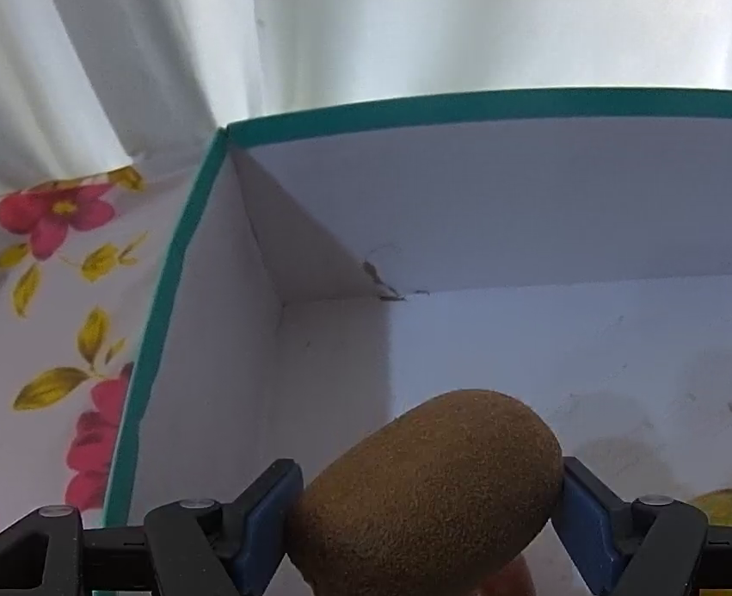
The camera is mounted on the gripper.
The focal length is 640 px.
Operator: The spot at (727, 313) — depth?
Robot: approx. 277 mm
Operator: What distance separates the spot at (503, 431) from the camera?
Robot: approx. 125 mm
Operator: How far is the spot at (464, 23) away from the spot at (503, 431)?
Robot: approx. 296 mm
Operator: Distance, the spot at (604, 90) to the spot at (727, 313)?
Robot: approx. 131 mm
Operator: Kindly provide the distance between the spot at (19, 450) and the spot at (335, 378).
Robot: approx. 167 mm
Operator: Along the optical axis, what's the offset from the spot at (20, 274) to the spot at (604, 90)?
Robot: approx. -146 mm
